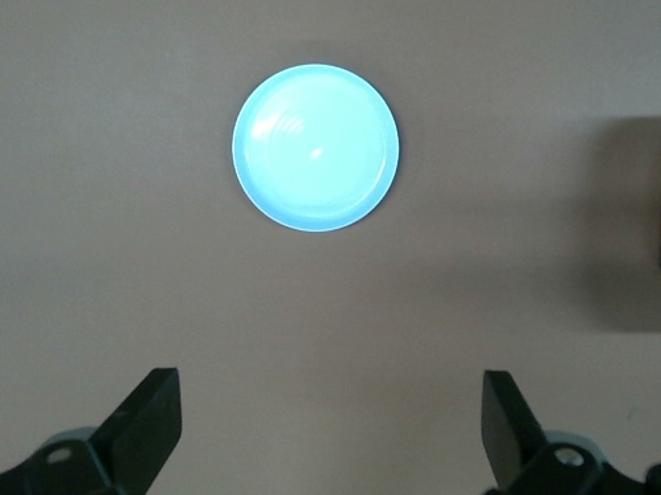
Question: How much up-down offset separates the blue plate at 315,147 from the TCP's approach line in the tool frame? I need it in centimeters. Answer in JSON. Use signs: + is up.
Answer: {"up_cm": 9.1}

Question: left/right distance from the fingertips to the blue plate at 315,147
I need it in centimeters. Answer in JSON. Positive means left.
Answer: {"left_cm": 4.4}

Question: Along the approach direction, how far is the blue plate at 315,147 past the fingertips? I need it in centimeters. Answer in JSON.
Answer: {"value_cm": 42.7}

